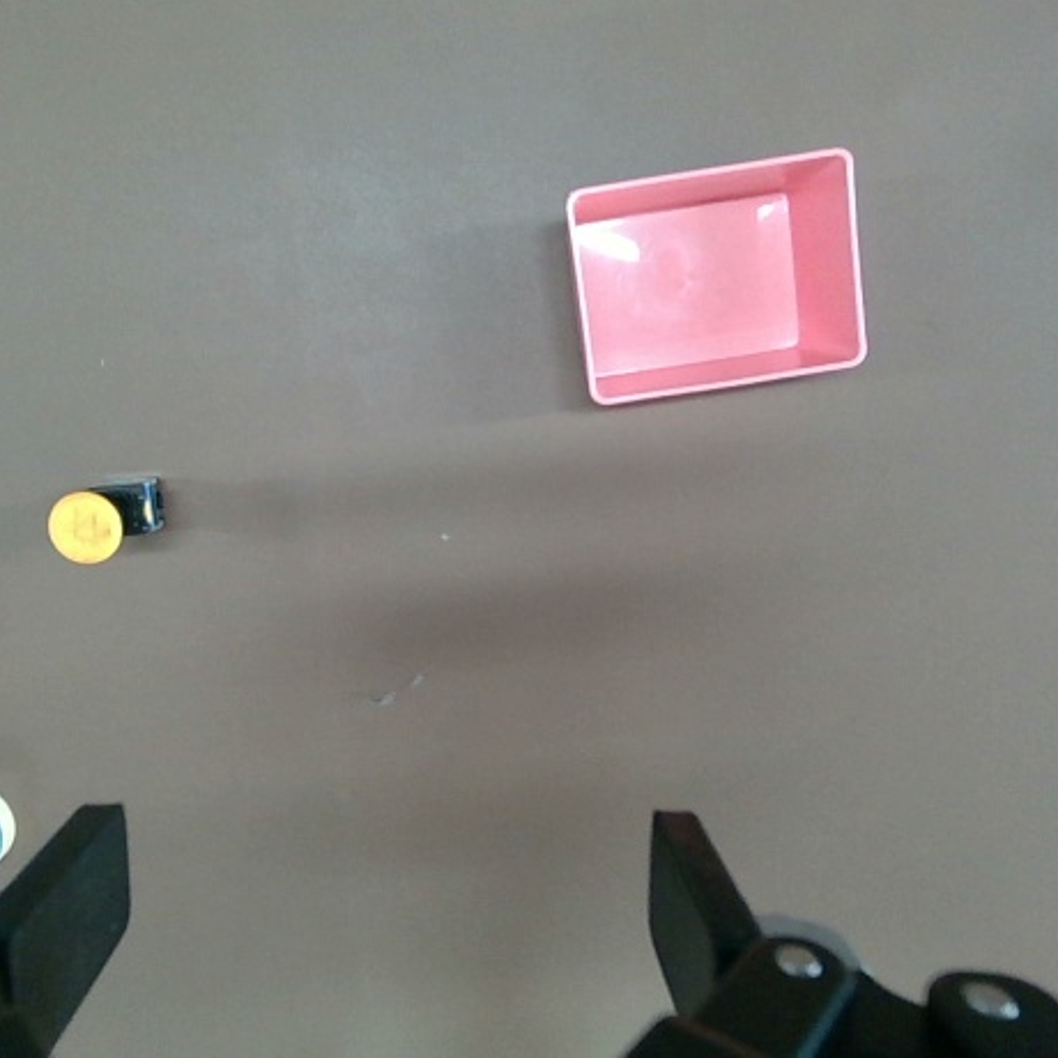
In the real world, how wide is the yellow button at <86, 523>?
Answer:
3.9 centimetres
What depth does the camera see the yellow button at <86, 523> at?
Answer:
46.7 centimetres
